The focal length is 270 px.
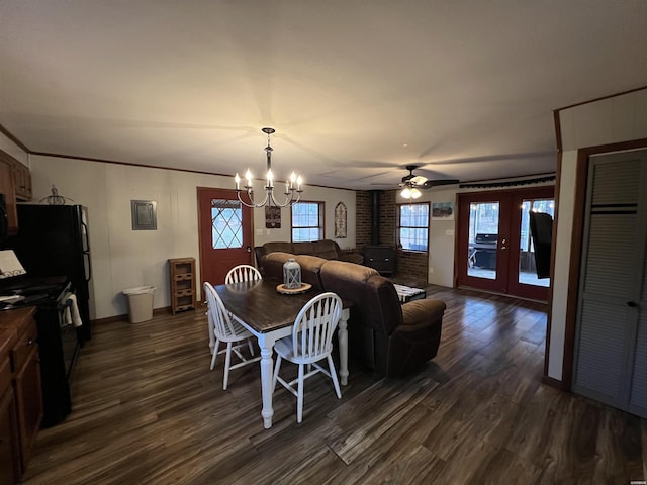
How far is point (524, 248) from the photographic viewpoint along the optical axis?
514 cm

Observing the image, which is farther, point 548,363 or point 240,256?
point 240,256

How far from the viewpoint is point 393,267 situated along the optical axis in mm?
6988

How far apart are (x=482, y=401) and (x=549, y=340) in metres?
0.87

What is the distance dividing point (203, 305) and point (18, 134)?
312cm

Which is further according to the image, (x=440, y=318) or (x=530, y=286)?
(x=530, y=286)

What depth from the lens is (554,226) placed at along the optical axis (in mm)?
2383

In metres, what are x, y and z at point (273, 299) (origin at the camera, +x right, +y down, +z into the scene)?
(-0.47, 0.54, 2.57)

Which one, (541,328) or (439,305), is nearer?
(439,305)

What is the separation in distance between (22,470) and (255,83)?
2.69 m

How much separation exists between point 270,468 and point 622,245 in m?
2.97

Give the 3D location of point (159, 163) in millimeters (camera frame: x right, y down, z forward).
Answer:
(-2423, -1170, 4004)

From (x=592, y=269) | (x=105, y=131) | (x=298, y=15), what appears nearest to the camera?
(x=298, y=15)

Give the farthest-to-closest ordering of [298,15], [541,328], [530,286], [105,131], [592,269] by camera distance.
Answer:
[530,286]
[541,328]
[105,131]
[592,269]
[298,15]

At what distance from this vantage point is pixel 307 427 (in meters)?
1.99

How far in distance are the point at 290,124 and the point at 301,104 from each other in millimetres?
430

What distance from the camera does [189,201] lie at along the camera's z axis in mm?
4602

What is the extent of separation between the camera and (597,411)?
7.04 ft

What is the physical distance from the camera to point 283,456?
1.75 metres

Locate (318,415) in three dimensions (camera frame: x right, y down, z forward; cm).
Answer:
(-4, 135, 212)

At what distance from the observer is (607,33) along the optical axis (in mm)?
1261

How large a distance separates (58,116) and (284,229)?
157 inches

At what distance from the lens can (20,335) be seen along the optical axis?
1618 mm
